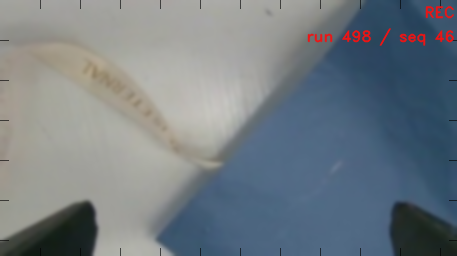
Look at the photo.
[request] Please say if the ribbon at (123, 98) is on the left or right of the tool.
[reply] Looks like left.
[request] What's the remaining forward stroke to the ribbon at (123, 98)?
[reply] The ribbon at (123, 98) is 174 mm ahead.
